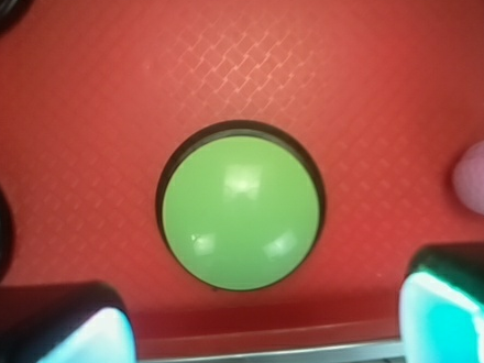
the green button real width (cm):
7
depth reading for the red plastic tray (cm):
19
